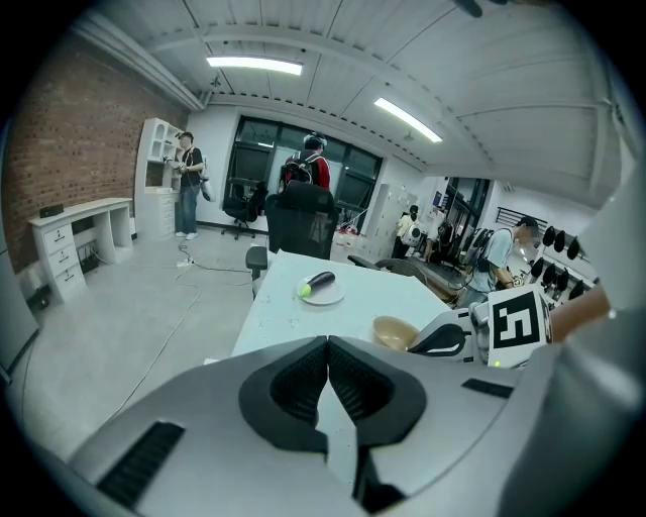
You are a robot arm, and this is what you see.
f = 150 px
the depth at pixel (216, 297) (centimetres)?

Somewhere near 119.5 cm.

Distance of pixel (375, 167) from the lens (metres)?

Pixel (375, 167) sits about 3.424 m away.

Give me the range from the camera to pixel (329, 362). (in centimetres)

Maybe 9.8 cm.

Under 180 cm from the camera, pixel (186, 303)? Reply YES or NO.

YES

